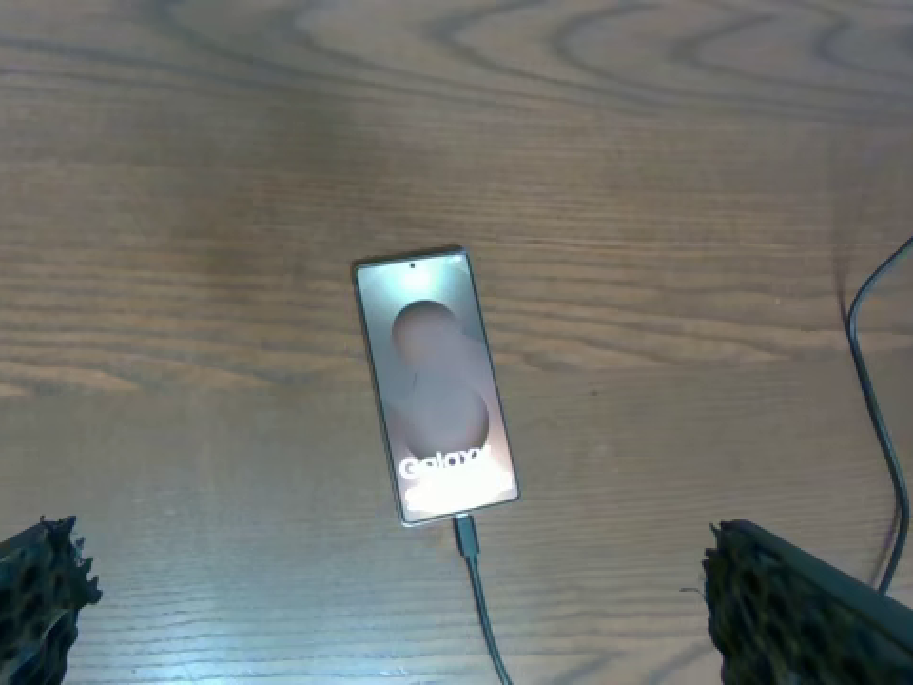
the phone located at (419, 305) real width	75mm
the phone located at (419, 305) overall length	163mm
